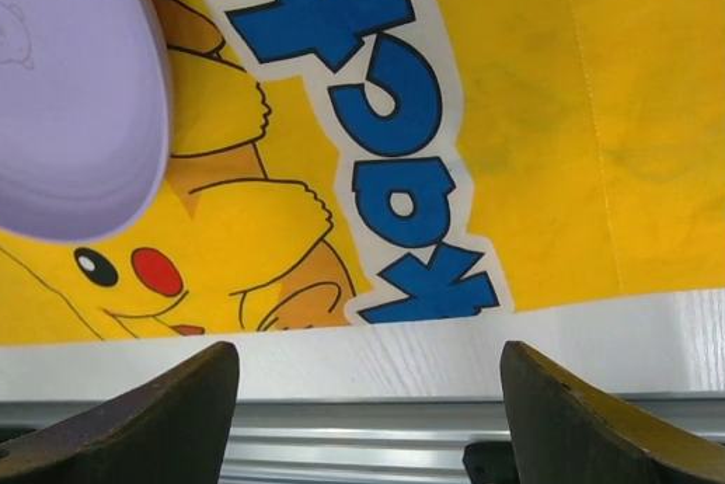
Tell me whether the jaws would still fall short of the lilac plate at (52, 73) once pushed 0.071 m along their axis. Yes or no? yes
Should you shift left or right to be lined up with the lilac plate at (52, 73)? left
